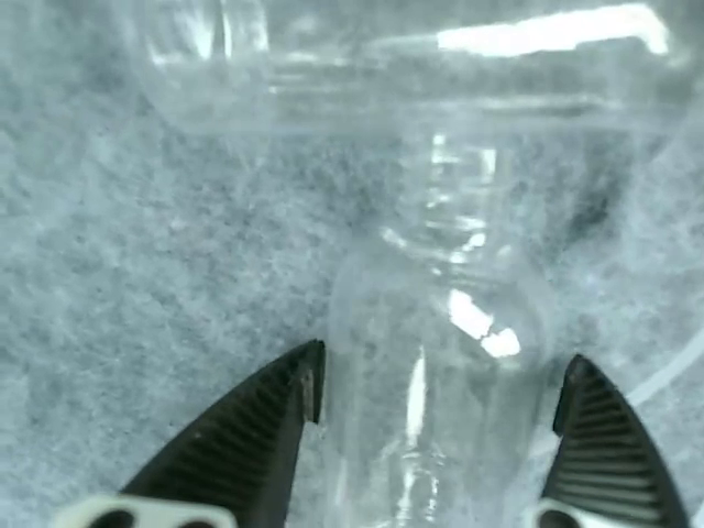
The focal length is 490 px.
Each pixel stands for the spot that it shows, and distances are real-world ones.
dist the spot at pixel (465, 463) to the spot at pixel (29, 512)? 0.132 m.
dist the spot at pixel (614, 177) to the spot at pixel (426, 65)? 0.045 m.
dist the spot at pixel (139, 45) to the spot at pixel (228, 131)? 0.022 m.
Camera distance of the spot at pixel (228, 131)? 0.101 m.
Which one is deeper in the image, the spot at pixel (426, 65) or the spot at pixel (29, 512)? The spot at pixel (29, 512).
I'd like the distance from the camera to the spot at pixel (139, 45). 0.095 m.
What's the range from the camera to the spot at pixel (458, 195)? 0.105 m.
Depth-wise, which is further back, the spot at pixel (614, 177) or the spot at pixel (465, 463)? The spot at pixel (465, 463).
